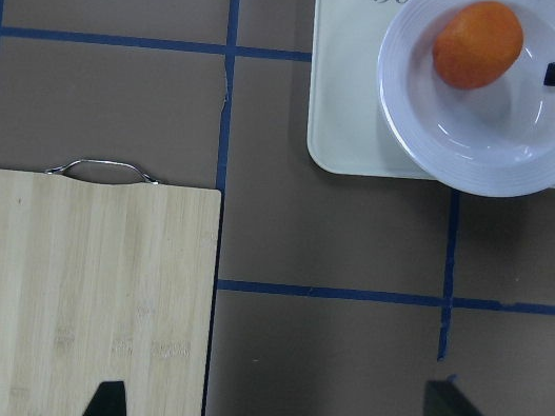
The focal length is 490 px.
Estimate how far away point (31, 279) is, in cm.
48.1
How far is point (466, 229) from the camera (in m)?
0.50
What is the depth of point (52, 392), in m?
0.48
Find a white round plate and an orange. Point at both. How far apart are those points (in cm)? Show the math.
White round plate: at (483, 140), depth ≈ 50.2 cm
Orange: at (478, 45), depth ≈ 43.0 cm
Offset in the image plane ≈ 8.3 cm
Depth offset = 50.2 − 43.0 = 7.2 cm
Total distance = √(offset in the image plane² + depth offset²) = √(8.3² + 7.2²) = 11.0 cm
